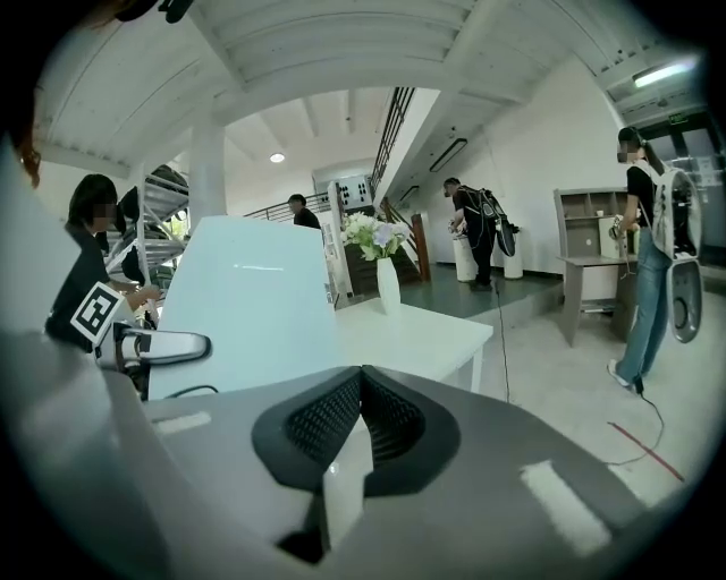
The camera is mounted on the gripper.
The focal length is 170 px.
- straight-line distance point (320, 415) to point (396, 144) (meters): 3.91
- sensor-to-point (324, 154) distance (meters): 5.69
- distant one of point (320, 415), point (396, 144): point (396, 144)
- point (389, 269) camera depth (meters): 0.60
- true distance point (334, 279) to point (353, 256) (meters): 0.59
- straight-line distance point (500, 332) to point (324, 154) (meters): 7.63
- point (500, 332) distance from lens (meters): 1.44
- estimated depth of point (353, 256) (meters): 3.32
